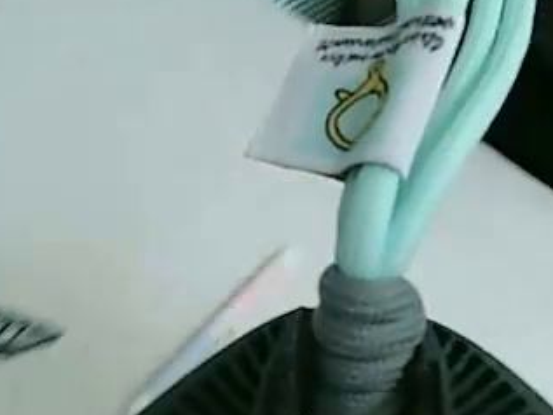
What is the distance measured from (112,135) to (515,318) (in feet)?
0.933

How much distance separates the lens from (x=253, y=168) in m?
0.528

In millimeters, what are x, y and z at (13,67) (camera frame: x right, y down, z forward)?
(-172, -93, 553)

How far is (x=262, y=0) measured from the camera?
24.83 inches

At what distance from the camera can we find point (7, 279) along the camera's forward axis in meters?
0.459

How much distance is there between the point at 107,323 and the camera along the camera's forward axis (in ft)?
1.476

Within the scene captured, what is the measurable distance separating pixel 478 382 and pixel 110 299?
0.368m

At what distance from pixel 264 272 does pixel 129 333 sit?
0.085 meters

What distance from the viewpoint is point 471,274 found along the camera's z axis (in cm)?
49.7

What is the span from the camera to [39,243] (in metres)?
0.475

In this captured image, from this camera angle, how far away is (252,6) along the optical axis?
0.624 m

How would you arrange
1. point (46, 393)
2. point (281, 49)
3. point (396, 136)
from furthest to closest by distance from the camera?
point (281, 49), point (46, 393), point (396, 136)

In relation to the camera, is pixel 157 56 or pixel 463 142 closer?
pixel 463 142

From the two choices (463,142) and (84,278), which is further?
(84,278)

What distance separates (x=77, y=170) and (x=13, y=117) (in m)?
0.058

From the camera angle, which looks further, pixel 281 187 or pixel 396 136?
pixel 281 187

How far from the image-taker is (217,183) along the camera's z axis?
1.694 ft

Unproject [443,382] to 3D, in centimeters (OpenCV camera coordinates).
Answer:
(2.4, 2.6, 11.3)

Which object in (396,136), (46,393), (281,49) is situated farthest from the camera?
(281,49)

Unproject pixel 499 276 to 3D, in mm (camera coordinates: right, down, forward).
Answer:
(145, 45, 498)

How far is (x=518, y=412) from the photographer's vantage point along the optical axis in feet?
0.341

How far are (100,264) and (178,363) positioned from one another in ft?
0.256

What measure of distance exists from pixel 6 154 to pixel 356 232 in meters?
0.423
